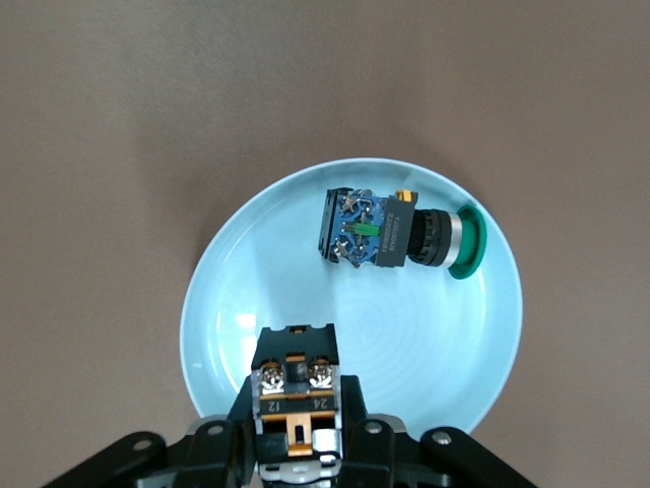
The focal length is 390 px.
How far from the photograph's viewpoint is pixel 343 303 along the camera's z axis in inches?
8.63

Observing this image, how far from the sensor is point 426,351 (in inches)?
9.27

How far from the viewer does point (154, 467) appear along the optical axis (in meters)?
0.106

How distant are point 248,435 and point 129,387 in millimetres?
115

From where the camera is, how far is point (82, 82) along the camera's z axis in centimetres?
17.7

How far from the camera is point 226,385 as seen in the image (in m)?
0.214

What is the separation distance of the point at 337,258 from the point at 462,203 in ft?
0.234

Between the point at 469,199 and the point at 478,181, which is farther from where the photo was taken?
the point at 478,181

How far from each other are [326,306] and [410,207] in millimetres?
72

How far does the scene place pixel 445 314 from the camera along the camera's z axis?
0.232 metres

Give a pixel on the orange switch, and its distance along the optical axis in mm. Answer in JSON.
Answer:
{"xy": [294, 371], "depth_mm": 127}

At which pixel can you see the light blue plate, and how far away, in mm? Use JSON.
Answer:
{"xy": [243, 306], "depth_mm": 208}

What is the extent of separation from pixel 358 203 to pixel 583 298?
17.1 centimetres

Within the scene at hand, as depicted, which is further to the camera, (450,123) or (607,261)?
(607,261)

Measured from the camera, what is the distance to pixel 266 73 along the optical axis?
0.625 feet

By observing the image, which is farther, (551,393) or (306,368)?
(551,393)

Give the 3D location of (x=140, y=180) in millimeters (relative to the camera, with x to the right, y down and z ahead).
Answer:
(-91, -33, 190)

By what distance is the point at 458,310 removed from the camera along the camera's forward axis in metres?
0.232

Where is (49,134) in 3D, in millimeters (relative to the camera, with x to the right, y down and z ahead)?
(-128, -52, 179)

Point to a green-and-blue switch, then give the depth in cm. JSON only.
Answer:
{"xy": [391, 232], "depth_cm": 18.6}
